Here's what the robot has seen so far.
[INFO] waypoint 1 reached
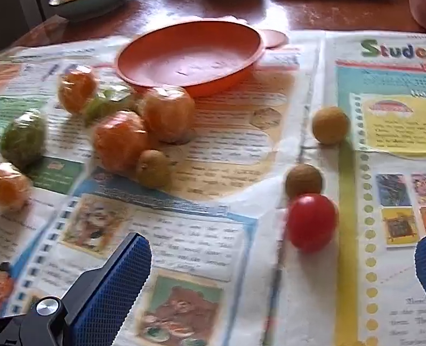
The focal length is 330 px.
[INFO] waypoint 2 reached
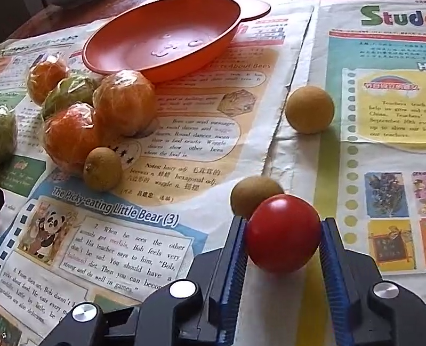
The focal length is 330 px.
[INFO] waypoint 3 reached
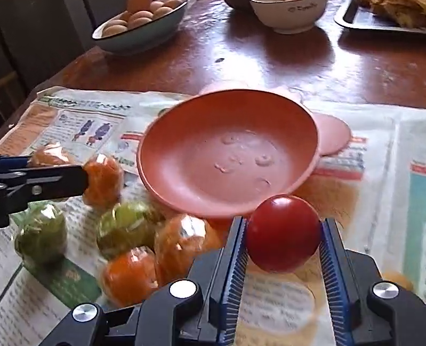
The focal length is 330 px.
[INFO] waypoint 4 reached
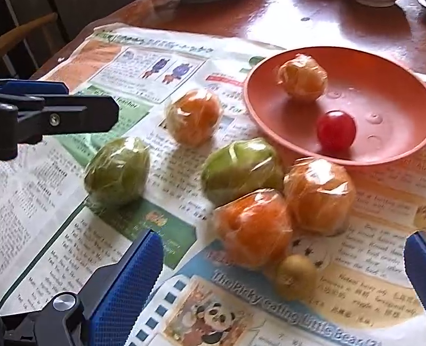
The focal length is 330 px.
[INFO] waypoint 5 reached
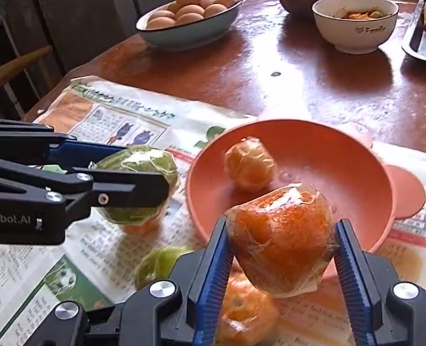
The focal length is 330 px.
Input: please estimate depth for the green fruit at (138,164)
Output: I'd say 17.7 cm.
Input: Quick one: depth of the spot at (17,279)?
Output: 25.4 cm.
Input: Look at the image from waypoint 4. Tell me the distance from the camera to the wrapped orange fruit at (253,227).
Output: I'd estimate 16.0 cm.
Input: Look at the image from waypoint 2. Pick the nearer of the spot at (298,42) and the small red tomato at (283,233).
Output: The small red tomato at (283,233) is closer to the camera.
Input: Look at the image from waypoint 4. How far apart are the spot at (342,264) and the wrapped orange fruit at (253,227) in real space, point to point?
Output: Around 5.8 cm, point to point.
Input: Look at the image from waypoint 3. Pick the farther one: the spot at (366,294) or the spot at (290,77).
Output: That would be the spot at (290,77).
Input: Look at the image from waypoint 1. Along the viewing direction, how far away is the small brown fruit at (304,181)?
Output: I'd estimate 17.3 cm.
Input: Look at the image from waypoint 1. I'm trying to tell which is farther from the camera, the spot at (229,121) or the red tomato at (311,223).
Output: The spot at (229,121), it's more distant.
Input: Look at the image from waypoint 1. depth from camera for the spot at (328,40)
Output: The spot at (328,40) sits about 30.8 cm away.
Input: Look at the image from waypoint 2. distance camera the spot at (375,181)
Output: It's about 14.2 cm away.
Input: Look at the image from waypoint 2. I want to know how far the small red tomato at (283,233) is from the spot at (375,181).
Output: Around 6.6 cm.
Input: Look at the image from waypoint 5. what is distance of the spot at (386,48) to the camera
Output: Maybe 37.1 cm.
